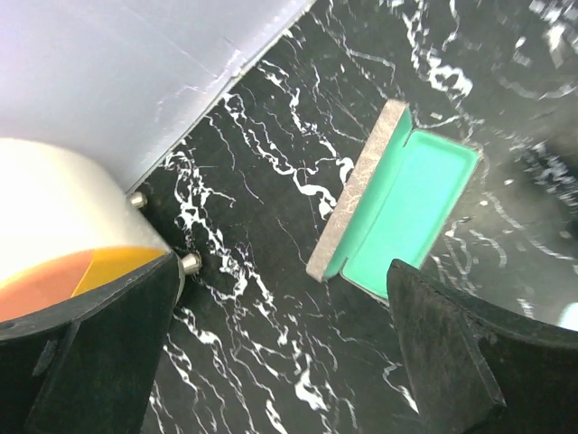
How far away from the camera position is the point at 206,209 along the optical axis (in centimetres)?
45.1

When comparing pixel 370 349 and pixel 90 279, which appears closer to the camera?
pixel 90 279

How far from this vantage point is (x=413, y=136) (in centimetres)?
34.1

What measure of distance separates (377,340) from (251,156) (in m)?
0.248

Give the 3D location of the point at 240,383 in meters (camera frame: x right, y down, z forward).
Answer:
(-0.049, 0.193, 0.414)

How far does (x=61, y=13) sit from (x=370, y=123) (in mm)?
294

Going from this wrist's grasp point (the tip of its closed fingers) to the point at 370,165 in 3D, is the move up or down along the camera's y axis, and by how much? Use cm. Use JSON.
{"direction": "up", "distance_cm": 6.1}

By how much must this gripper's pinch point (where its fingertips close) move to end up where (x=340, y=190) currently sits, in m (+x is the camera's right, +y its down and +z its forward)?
(0.063, -0.050, 0.229)

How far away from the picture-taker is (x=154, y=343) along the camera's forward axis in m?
0.123

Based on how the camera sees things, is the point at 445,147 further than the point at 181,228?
No

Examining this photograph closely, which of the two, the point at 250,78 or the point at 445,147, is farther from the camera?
the point at 250,78

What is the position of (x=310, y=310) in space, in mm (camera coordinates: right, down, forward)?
(30, 99, 384)

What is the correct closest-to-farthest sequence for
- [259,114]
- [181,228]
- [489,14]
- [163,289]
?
[163,289], [489,14], [259,114], [181,228]

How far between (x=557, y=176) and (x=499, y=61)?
0.117 m

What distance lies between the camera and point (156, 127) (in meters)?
0.457

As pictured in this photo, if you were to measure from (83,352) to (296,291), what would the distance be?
321mm

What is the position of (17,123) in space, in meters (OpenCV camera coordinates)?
(-0.261, -0.094, 0.345)

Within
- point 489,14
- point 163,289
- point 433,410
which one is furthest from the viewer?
point 489,14

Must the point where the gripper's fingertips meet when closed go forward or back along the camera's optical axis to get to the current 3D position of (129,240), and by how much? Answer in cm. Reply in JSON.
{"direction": "forward", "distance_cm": 16.8}

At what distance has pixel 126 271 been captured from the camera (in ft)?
1.033

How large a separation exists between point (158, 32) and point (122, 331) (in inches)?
13.43

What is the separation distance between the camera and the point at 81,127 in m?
0.393

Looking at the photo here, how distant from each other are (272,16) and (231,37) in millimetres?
55

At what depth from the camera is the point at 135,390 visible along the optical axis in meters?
0.108

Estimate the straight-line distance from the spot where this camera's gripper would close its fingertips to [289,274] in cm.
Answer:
25.1

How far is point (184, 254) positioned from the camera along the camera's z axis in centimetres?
46.0

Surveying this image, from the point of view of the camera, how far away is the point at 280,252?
1.322 feet
